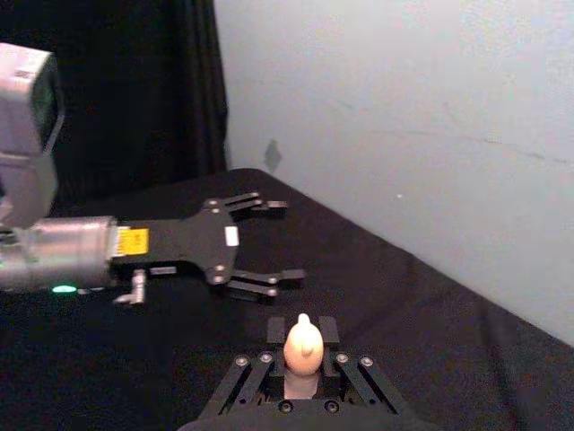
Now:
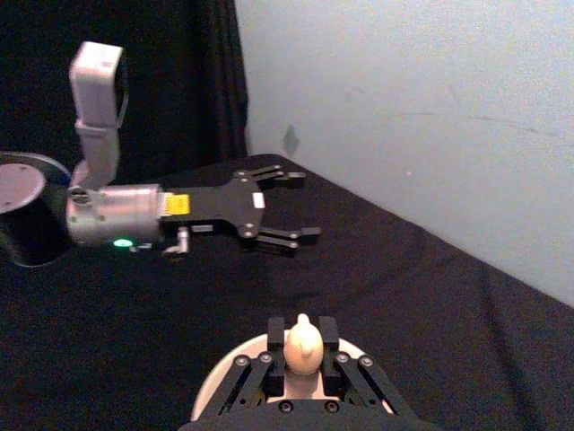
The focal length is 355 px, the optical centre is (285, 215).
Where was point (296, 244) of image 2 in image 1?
[275, 291]
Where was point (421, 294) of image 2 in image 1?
[415, 336]
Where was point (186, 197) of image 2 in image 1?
[144, 232]
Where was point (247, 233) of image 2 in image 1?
[217, 278]
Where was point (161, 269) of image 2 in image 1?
[122, 304]
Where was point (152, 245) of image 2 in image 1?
[104, 288]
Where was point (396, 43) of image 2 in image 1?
[386, 56]
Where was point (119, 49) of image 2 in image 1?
[45, 55]
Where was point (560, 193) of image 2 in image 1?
[567, 226]
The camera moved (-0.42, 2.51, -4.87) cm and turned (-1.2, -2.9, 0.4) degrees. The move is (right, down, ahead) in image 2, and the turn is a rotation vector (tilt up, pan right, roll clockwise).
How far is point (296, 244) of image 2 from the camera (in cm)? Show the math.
In image 1: (275, 291)
Lens distortion: small
Without the rotation = (275, 291) rotated by (1.2, 2.9, -0.4) degrees = (293, 283)
Disparity in y = 283 − 244 = 39 px
Pixels from centre = 283 − 215 = 68 px
Depth = (focal length × move down − pixels from centre × move ahead) / disparity = (355 × 2.51 − 68 × (-4.87)) / 39 = (891.05 − (-331.16)) / 39 = 1222.21 / 39 = 31.3 cm
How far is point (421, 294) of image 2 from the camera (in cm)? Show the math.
In image 1: (415, 336)
Lens distortion: small
Without the rotation = (415, 336) rotated by (1.2, 2.9, -0.4) degrees = (436, 329)
Disparity in y = 329 − 294 = 35 px
Pixels from centre = 329 − 215 = 114 px
Depth = (focal length × move down − pixels from centre × move ahead) / disparity = (355 × 2.51 − 114 × (-4.87)) / 35 = (891.05 − (-555.18)) / 35 = 1446.23 / 35 = 41.3 cm
